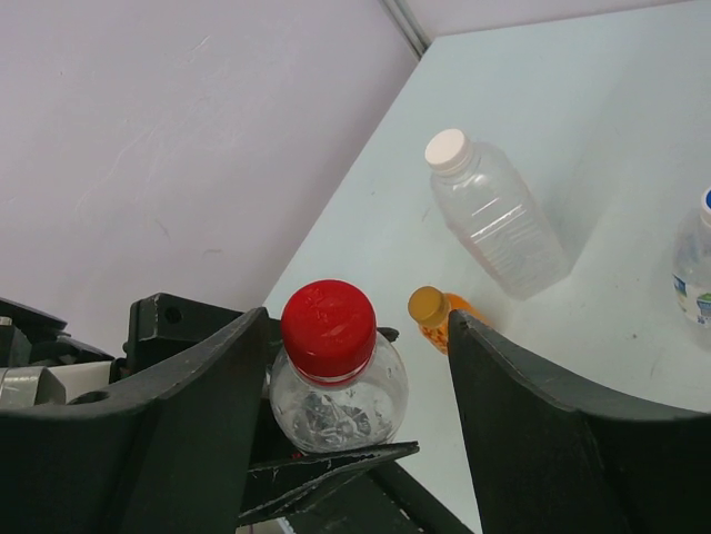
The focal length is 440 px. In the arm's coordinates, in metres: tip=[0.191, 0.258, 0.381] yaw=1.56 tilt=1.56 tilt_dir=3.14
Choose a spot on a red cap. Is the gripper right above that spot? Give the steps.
Red cap: at (329, 316)
Spot straight below the gripper: (356, 319)
Gap right in the picture ≈ -0.004 m
Gap up in the picture ≈ -0.002 m
Picture right, in the arm's axes = (cos(yaw), sin(yaw)) = (cos(1.56), sin(1.56)) = (0.011, 1.000)
Picture up, in the arm's axes = (-sin(yaw), cos(yaw)) = (-1.000, 0.011)
Move = gap right · picture right + gap up · picture up = -0.004 · (0.011, 1.000) + (-0.002) · (-1.000, 0.011) = (0.002, -0.004) m
Target = tip + move = (0.191, 0.258) + (0.002, -0.004) = (0.193, 0.254) m
Length of the move = √(0.002² + (-0.004)²) = 0.004 m
Lined up (within 0.02 m)? 0.004 < 0.02, so yes
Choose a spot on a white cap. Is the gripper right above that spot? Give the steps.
White cap: at (450, 149)
Spot straight below the gripper: (356, 319)
Gap right in the picture ≈ 0.003 m
Gap up in the picture ≈ 0.227 m
Picture right, in the arm's axes = (cos(yaw), sin(yaw)) = (cos(1.56), sin(1.56)) = (0.011, 1.000)
Picture up, in the arm's axes = (-sin(yaw), cos(yaw)) = (-1.000, 0.011)
Move = gap right · picture right + gap up · picture up = 0.003 · (0.011, 1.000) + 0.227 · (-1.000, 0.011) = (-0.227, 0.005) m
Target = tip + move = (0.191, 0.258) + (-0.227, 0.005) = (-0.036, 0.263) m
Length of the move = √((-0.227)² + 0.005²) = 0.227 m
Lined up (within 0.02 m)? 0.227 ≥ 0.02, so no
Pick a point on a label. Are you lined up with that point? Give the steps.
Label: at (694, 299)
Spot straight below the gripper: (356, 319)
Gap right in the picture ≈ 0.113 m
Gap up in the picture ≈ 0.093 m
Picture right, in the arm's axes = (cos(yaw), sin(yaw)) = (cos(1.56), sin(1.56)) = (0.011, 1.000)
Picture up, in the arm's axes = (-sin(yaw), cos(yaw)) = (-1.000, 0.011)
Move = gap right · picture right + gap up · picture up = 0.113 · (0.011, 1.000) + 0.093 · (-1.000, 0.011) = (-0.092, 0.114) m
Target = tip + move = (0.191, 0.258) + (-0.092, 0.114) = (0.099, 0.372) m
Length of the move = √((-0.092)² + 0.114²) = 0.146 m
Lined up (within 0.02 m)? 0.146 ≥ 0.02, so no
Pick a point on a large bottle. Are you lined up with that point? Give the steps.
Large bottle: at (492, 214)
Spot straight below the gripper: (356, 319)
Gap right in the picture ≈ 0.005 m
Gap up in the picture ≈ 0.206 m
Picture right, in the arm's axes = (cos(yaw), sin(yaw)) = (cos(1.56), sin(1.56)) = (0.011, 1.000)
Picture up, in the arm's axes = (-sin(yaw), cos(yaw)) = (-1.000, 0.011)
Move = gap right · picture right + gap up · picture up = 0.005 · (0.011, 1.000) + 0.206 · (-1.000, 0.011) = (-0.206, 0.007) m
Target = tip + move = (0.191, 0.258) + (-0.206, 0.007) = (-0.015, 0.265) m
Length of the move = √((-0.206)² + 0.007²) = 0.206 m
Lined up (within 0.02 m)? 0.206 ≥ 0.02, so no
